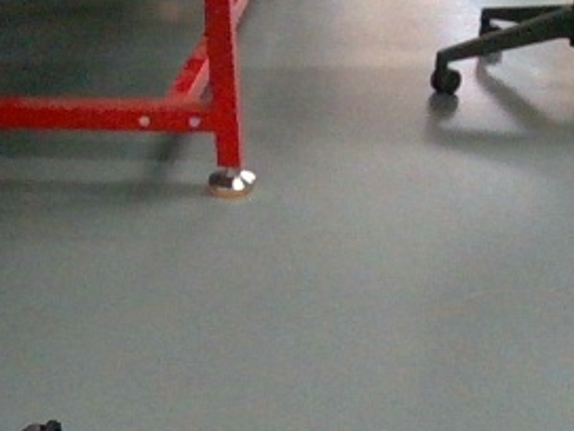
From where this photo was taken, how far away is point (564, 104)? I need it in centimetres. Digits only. 178
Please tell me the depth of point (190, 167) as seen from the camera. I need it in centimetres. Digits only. 152
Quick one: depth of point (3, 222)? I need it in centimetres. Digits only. 135
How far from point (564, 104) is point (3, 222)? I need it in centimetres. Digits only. 115
